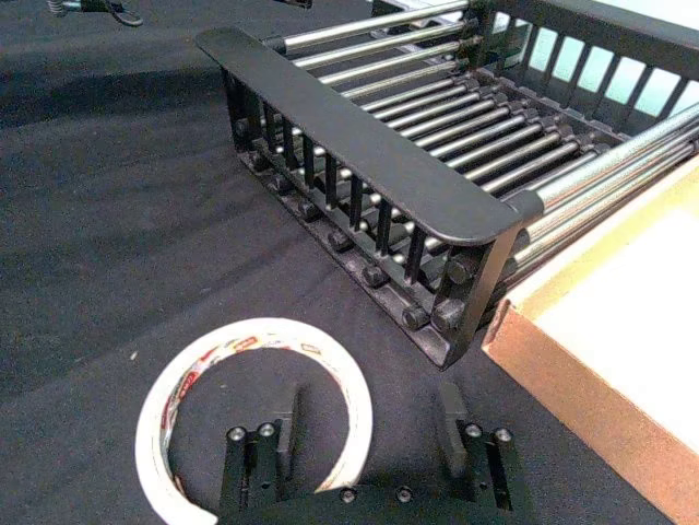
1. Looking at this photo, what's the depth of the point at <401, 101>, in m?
0.360 metres
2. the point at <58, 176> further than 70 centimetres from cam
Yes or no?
no
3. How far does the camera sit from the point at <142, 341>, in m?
0.204 metres
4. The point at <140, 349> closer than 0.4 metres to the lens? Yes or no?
yes
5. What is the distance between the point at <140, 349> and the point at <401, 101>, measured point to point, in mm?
277 millimetres
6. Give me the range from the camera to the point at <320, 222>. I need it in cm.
26.1 centimetres
